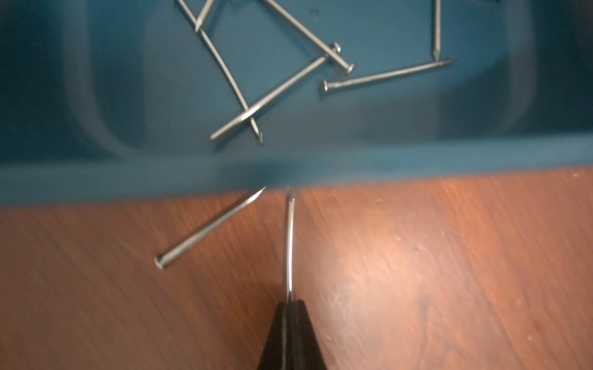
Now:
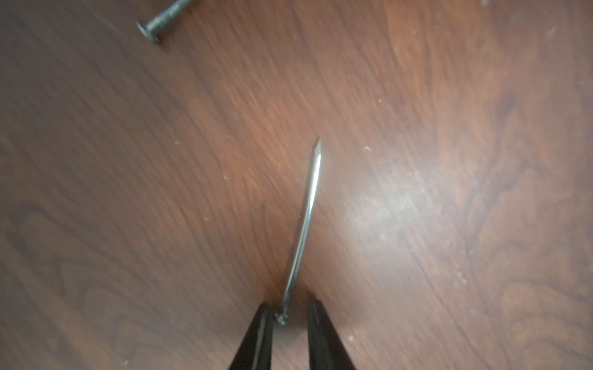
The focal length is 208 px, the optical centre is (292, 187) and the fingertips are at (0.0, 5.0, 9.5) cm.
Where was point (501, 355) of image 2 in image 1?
out of view
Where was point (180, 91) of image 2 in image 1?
[178, 295]
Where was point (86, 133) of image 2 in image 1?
[87, 330]
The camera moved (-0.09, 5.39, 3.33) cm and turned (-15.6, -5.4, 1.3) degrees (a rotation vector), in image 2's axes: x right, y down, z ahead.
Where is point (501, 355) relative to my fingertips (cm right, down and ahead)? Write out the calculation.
In image 1: out of view, so can't triangulate
Depth by eye ≈ 10.6 cm
Right of the camera ≈ 10.7 cm
Down from the camera ≈ 8.1 cm
From the fingertips = (right, down, depth) - fingertips = (10.7, 8.1, 10.6) - (0.0, 5.0, 9.5) = (10.7, 3.1, 1.1) cm
Is that point where the fingertips would close? no
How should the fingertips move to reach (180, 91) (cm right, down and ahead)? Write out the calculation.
In image 1: (178, 295)
Lens distortion: small, but non-square pixels can throw off triangulation
Depth by eye ≈ 7.7 cm
Right of the camera ≈ -4.2 cm
Down from the camera ≈ -3.4 cm
From the fingertips = (right, down, depth) - fingertips = (-4.2, -3.4, 7.7) - (0.0, 5.0, 9.5) = (-4.2, -8.4, -1.8) cm
Is that point where the fingertips would close? no
